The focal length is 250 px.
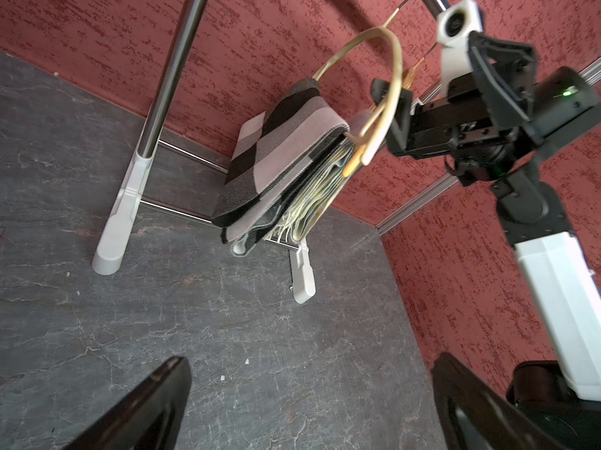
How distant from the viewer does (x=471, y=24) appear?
0.805 feet

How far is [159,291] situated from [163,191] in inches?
7.82

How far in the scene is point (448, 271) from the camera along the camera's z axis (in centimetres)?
83.7

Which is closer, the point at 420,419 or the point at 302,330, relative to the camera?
the point at 302,330

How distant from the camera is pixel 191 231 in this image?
1.674 feet

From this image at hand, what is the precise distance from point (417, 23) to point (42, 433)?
0.84 m

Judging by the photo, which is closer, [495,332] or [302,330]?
[302,330]

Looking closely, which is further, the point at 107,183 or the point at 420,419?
the point at 420,419

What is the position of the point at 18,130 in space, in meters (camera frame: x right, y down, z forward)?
(-0.442, -0.139, 0.414)

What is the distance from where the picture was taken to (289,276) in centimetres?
60.7

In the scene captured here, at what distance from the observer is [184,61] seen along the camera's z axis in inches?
13.66

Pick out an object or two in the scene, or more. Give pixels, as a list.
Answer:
- scarf (283, 156)
- pale curved hanger (394, 58)

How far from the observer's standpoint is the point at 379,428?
1.773 ft

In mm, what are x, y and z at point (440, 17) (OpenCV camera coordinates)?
(152, -211, 267)

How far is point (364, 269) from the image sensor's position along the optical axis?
2.699 ft

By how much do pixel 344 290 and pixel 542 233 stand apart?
1.630ft

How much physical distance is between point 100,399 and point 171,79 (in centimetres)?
39.4

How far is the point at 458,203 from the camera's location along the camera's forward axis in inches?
34.32
